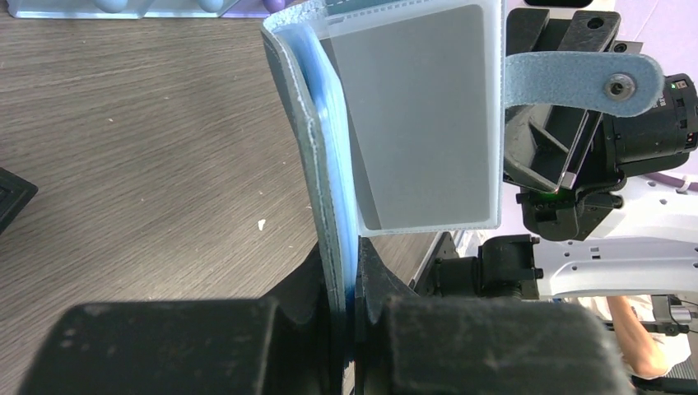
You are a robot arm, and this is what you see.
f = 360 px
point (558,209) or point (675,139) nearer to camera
Point (675,139)
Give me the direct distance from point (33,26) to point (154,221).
12.7 cm
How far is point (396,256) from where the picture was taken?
47.6 cm
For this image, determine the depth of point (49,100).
19.7 cm
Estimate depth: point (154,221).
23.0 cm
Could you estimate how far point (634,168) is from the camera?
27.2 cm
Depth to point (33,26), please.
19.8 cm
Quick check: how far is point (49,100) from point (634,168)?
39.7 cm
